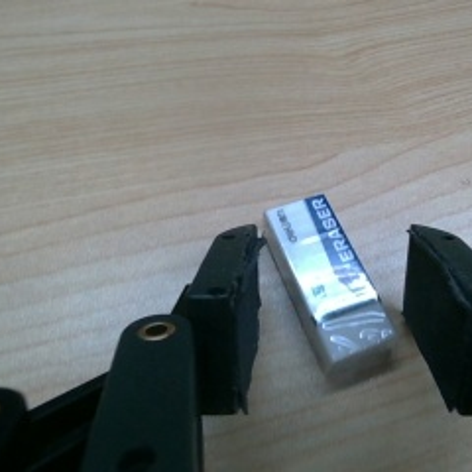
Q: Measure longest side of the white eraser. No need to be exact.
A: roughly 0.05 meters
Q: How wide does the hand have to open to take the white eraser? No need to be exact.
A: roughly 0.02 meters
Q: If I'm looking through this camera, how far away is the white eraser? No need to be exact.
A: roughly 0.10 meters
